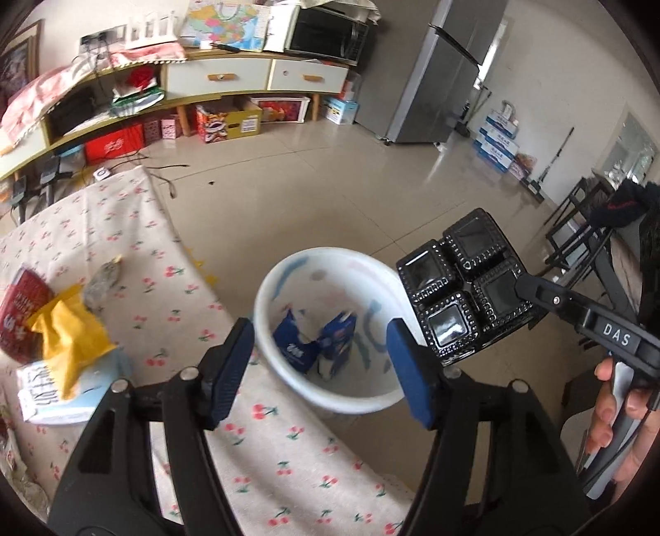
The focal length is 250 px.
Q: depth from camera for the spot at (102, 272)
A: It's about 18.2 centimetres away.
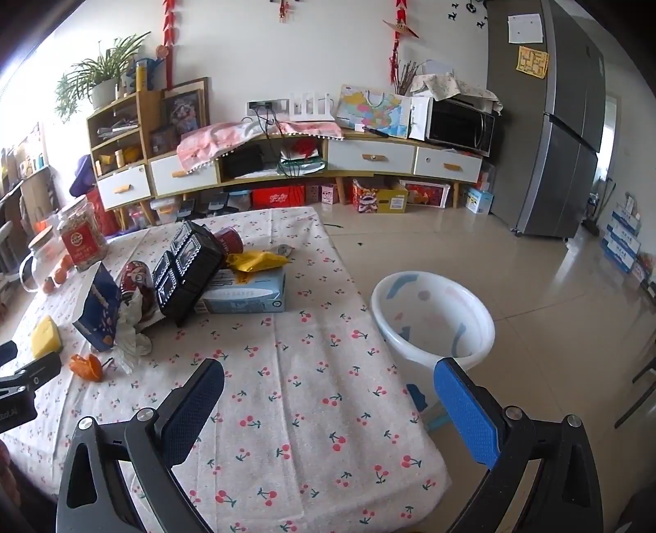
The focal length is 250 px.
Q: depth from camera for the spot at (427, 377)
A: It's about 29.3 centimetres away.
